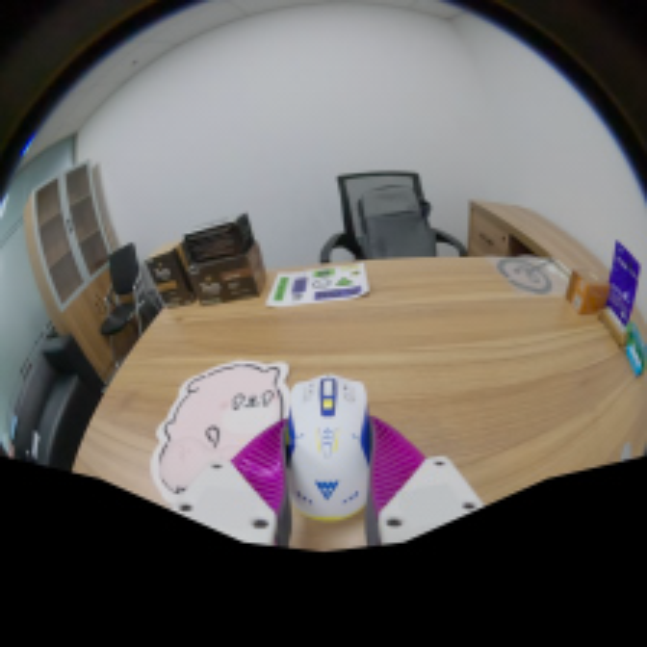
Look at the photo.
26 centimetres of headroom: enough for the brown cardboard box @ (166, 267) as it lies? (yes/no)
Yes.
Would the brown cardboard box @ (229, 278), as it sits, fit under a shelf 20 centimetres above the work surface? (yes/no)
Yes.
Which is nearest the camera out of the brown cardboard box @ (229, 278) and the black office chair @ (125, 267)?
The brown cardboard box.
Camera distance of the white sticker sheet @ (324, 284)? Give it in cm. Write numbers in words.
Fifty-two centimetres.
